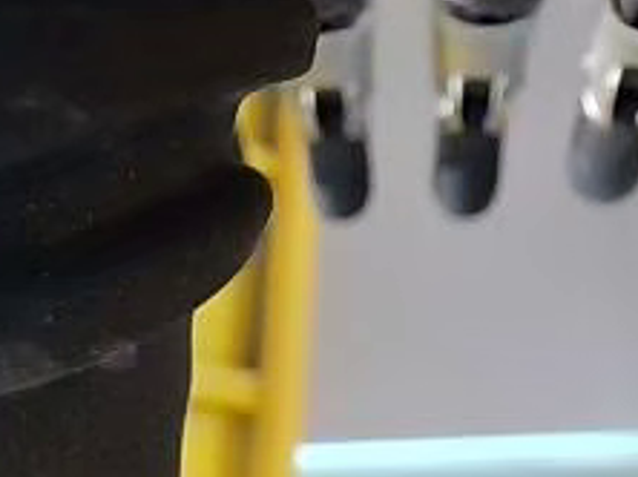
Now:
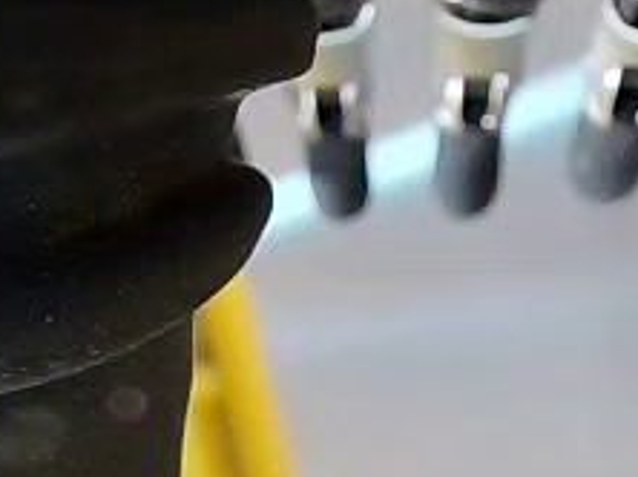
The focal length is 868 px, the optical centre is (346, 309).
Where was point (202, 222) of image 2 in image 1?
on the gripper
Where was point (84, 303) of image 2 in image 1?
on the gripper
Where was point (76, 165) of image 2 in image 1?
on the gripper
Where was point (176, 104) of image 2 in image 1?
on the gripper
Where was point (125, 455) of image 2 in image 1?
on the gripper
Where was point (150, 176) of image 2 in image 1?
on the gripper
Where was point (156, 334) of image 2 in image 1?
on the gripper
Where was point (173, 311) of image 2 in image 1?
on the gripper
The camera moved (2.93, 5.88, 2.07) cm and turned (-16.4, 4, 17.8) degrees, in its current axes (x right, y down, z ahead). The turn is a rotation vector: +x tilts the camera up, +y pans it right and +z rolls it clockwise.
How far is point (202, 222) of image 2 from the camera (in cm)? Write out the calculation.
Same point in image 1: it moves with the camera, so can't triangulate
Depth: about 7.2 cm
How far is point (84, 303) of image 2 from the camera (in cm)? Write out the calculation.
Same point in image 1: it moves with the camera, so can't triangulate
Depth: about 6.3 cm
